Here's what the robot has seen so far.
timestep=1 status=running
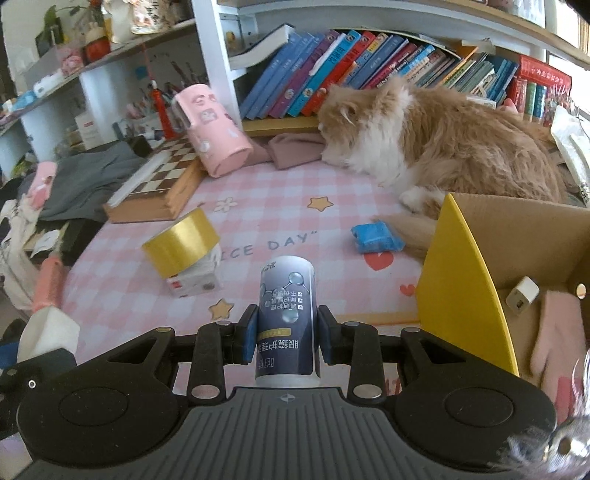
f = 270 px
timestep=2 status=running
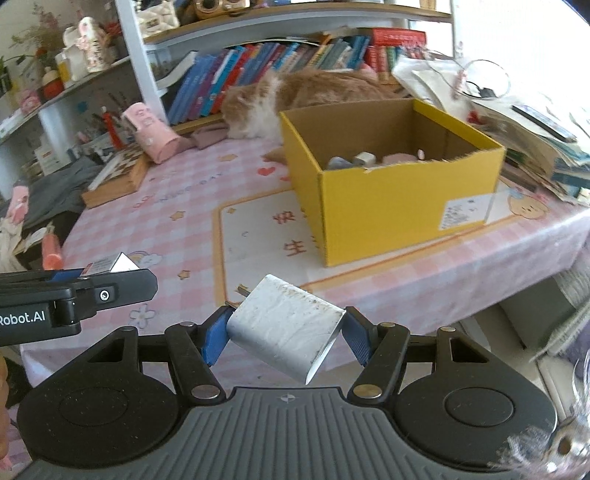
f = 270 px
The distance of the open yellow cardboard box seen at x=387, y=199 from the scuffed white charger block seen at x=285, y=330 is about nineteen centimetres.
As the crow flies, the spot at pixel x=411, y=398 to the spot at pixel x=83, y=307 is eleven centimetres.
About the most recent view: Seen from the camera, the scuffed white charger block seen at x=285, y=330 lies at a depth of eleven centimetres.
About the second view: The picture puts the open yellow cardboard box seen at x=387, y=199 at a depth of twenty-five centimetres.
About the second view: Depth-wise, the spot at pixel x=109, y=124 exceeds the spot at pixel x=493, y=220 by twenty-nine centimetres.
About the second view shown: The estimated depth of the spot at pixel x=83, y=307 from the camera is nine centimetres.
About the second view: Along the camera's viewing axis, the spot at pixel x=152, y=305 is thirty centimetres out.
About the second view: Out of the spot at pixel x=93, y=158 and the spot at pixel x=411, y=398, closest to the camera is the spot at pixel x=411, y=398.
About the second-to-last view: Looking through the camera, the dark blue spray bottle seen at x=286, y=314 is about twelve centimetres away.
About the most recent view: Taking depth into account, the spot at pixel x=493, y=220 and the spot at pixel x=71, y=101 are one hundred twenty-nine centimetres apart.
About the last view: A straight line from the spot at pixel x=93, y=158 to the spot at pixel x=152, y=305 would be sixty-four centimetres long.
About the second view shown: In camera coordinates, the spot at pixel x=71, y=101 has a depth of seventy centimetres.
